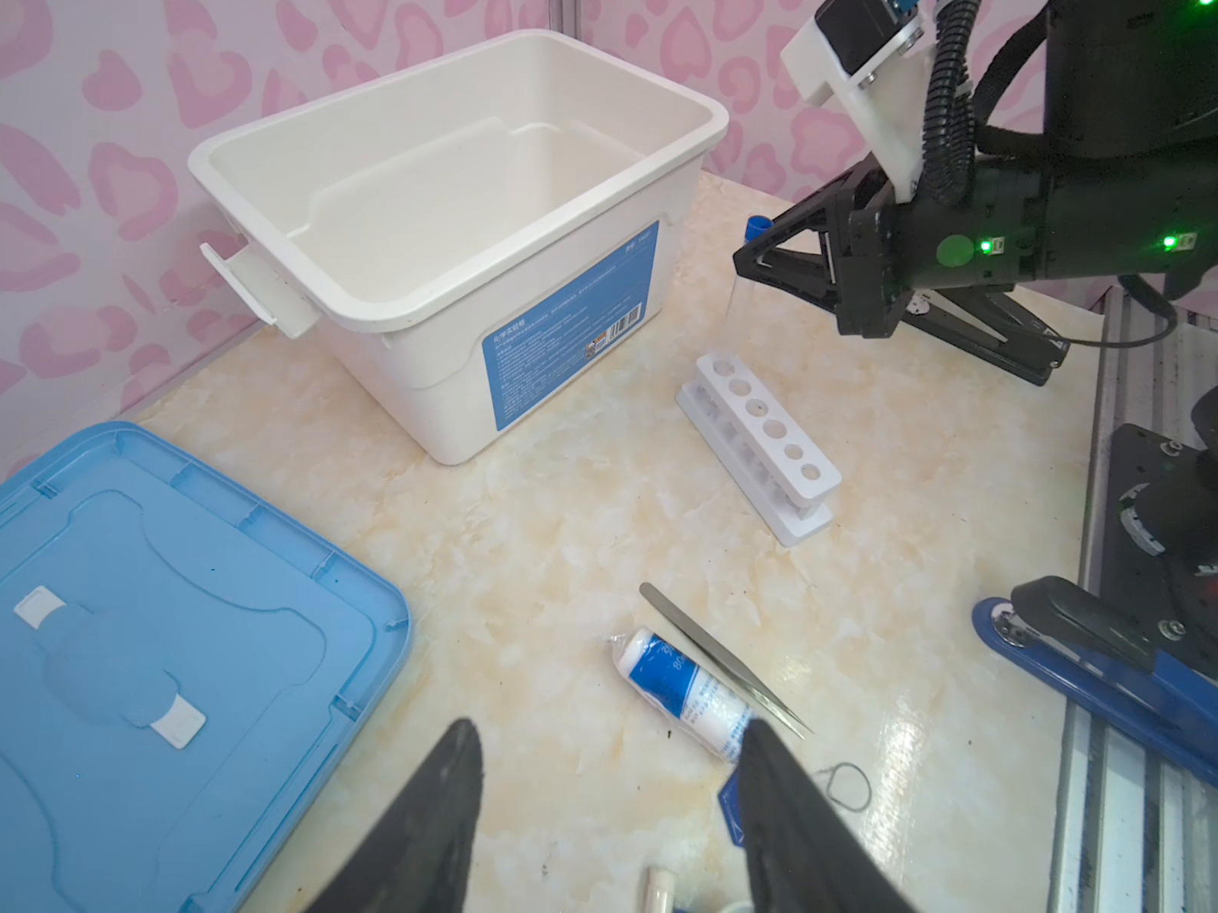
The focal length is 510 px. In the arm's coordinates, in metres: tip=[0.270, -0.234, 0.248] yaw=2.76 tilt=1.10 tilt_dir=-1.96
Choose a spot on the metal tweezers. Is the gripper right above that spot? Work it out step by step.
Metal tweezers: at (723, 657)
Going straight down, the gripper lands at: (592, 825)
Offset right in the picture ≈ 0.084 m
Offset up in the picture ≈ 0.083 m
Picture right, in the arm's axes = (cos(yaw), sin(yaw)) = (cos(2.76), sin(2.76)) = (-0.928, 0.372)
Picture up, in the arm's axes = (-sin(yaw), cos(yaw)) = (-0.372, -0.928)
Move = offset right × picture right + offset up × picture up = 0.084 × (-0.928, 0.372) + 0.083 × (-0.372, -0.928) = (-0.109, -0.046) m
Goal = tip + move = (0.270, -0.234) + (-0.109, -0.046) = (0.161, -0.280) m
Distance to move = √((-0.109)² + (-0.046)²) = 0.118 m
Lined up (within 0.02 m)? 0.118 ≥ 0.02, so no
